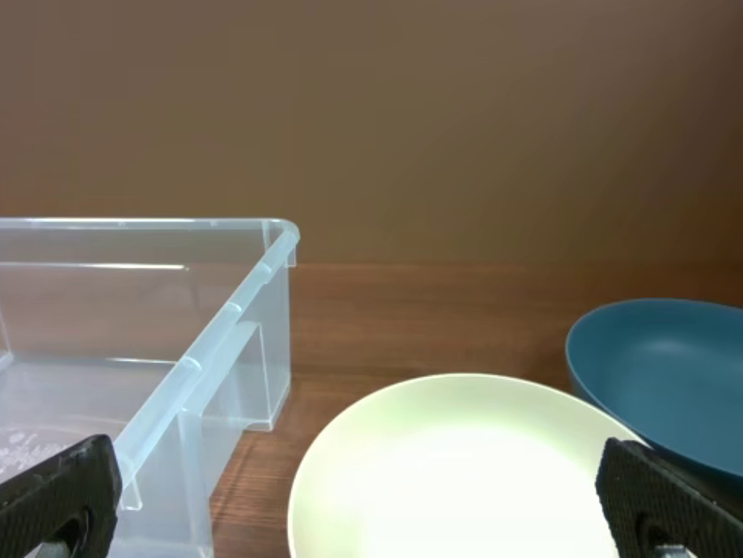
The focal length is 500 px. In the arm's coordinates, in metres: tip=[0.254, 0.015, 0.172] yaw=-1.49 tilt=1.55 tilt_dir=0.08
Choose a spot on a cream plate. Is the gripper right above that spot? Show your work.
Cream plate: pixel (454, 467)
Where the gripper would land: below the image
Gap right in the image: about 0.046 m
Gap up in the image: about 0.168 m
Image right, in the arm's axes = (cos(yaw), sin(yaw)) = (cos(-1.49), sin(-1.49)) = (0.081, -0.997)
Image up, in the arm's axes = (-sin(yaw), cos(yaw)) = (0.997, 0.081)
Move = gap right * image right + gap up * image up = 0.046 * (0.081, -0.997) + 0.168 * (0.997, 0.081) = (0.171, -0.032) m
Target = tip + move = (0.254, 0.015) + (0.171, -0.032) = (0.425, -0.017) m
Length of the move = sqrt(0.171^2 + (-0.032)^2) = 0.174 m
Lined up (within 0.02 m)? 0.174 >= 0.02, so no
